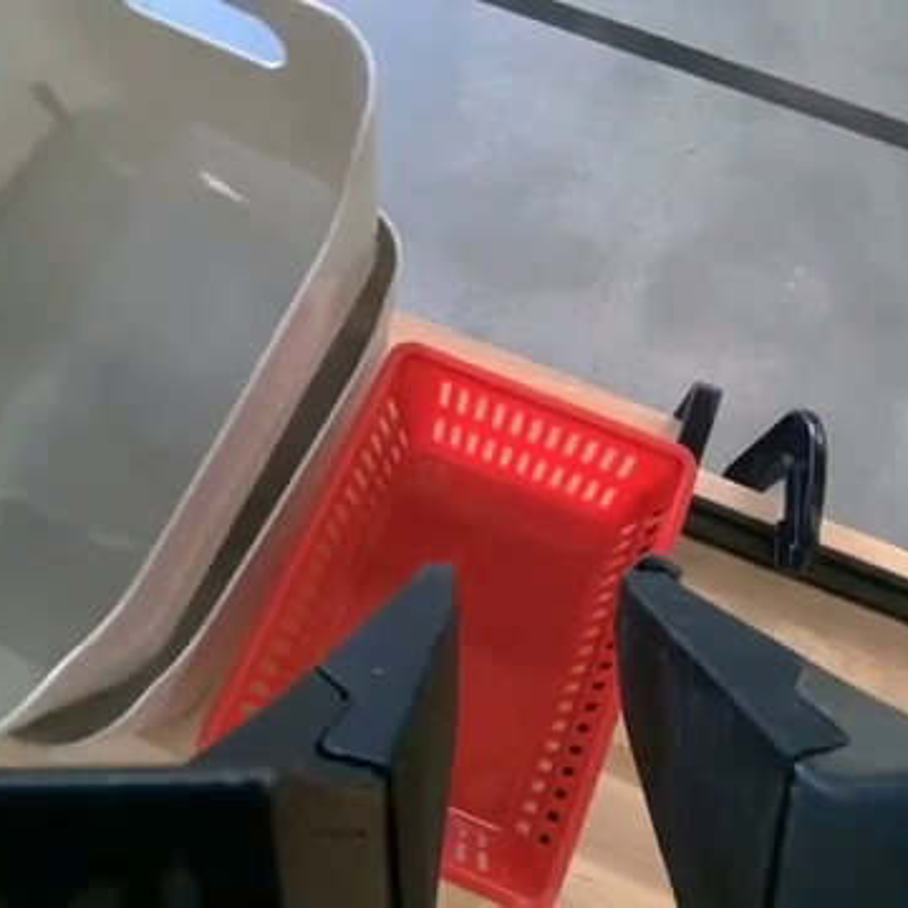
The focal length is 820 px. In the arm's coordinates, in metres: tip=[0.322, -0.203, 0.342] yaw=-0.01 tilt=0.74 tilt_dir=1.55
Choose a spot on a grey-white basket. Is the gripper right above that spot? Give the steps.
Grey-white basket: pixel (339, 432)
Going straight down, the gripper lands at: (485, 711)
Gap right in the image ≈ -0.052 m
Gap up in the image ≈ 0.086 m
Image right, in the arm's axes = (cos(yaw), sin(yaw)) = (cos(-0.01), sin(-0.01)) = (1.000, -0.010)
Image up, in the arm's axes = (-sin(yaw), cos(yaw)) = (0.010, 1.000)
Move = gap right * image right + gap up * image up = -0.052 * (1.000, -0.010) + 0.086 * (0.010, 1.000) = (-0.051, 0.087) m
New position = tip + move = (0.322, -0.203) + (-0.051, 0.087) = (0.271, -0.116) m
Length of the move = sqrt((-0.051)^2 + 0.087^2) = 0.101 m
Lined up (within 0.02 m)? 0.101 >= 0.02, so no
